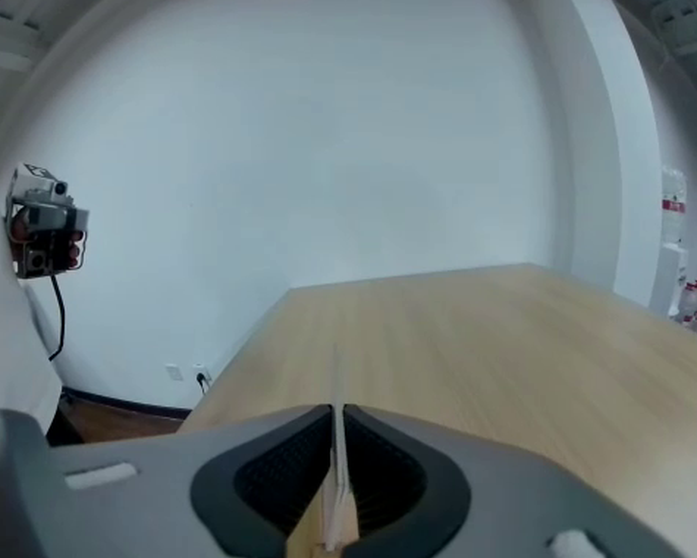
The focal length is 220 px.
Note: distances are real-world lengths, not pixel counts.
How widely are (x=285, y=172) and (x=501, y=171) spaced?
2.561ft

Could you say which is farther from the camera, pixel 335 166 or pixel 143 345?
pixel 143 345

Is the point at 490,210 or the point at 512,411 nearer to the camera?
the point at 512,411

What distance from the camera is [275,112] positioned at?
66.5 centimetres

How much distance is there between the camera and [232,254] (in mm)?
811

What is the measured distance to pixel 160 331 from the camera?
0.93 metres

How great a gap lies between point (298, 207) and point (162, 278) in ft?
2.42

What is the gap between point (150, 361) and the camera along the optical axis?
100.1 centimetres

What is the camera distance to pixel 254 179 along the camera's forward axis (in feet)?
2.40

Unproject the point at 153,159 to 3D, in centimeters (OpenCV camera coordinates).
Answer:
(-81.9, -53.4, 69.8)

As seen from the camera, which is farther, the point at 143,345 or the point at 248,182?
the point at 143,345

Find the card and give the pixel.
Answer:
[336, 430]

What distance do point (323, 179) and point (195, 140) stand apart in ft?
1.78

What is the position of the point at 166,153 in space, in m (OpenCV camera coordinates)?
(-0.738, -0.539, 0.694)

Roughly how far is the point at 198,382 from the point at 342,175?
127.8cm

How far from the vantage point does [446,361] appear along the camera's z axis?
30.5 cm

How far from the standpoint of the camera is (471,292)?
1.817 feet

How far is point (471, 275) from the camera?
702 millimetres
